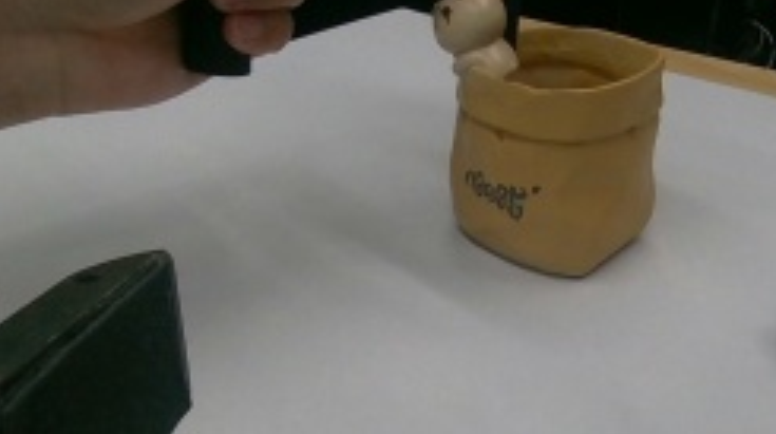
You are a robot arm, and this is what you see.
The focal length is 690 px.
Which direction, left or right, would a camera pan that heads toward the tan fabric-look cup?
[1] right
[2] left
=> [1] right
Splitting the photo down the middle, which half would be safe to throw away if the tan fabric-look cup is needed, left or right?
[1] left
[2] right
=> [1] left
